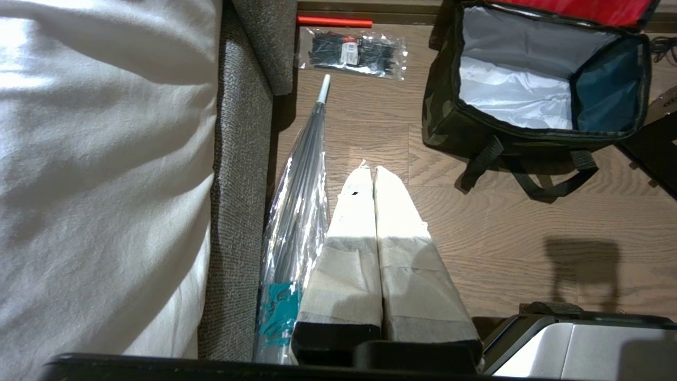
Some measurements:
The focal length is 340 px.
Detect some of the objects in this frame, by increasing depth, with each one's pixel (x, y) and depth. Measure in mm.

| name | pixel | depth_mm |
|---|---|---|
| white bed sheet | [108, 110] | 192 |
| clear plastic umbrella | [297, 226] | 621 |
| camouflage cooler bag | [512, 82] | 720 |
| black cable | [660, 46] | 724 |
| black cable tie pack | [368, 53] | 745 |
| red stick | [305, 20] | 753 |

